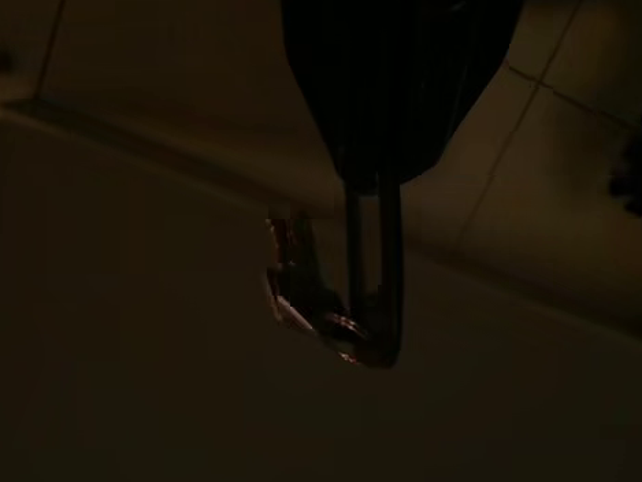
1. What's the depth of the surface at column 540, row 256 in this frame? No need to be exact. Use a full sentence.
The range from the camera to the surface at column 540, row 256 is 81 centimetres.
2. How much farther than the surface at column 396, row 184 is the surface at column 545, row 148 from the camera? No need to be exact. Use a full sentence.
The front-to-back separation from the surface at column 396, row 184 back to the surface at column 545, row 148 is 67 centimetres.
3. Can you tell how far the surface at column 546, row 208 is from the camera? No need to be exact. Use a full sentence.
The z-distance from the camera to the surface at column 546, row 208 is 79 centimetres.
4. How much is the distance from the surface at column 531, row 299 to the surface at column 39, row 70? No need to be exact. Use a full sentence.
The 3D distance between the surface at column 531, row 299 and the surface at column 39, row 70 comes to 70 centimetres.
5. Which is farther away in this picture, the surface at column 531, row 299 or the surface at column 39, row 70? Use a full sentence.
Between the surface at column 531, row 299 and the surface at column 39, row 70, the object deeper in the scene is the surface at column 531, row 299.
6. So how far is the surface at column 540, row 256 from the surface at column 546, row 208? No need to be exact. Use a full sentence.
The direct distance between the surface at column 540, row 256 and the surface at column 546, row 208 works out to 7 centimetres.
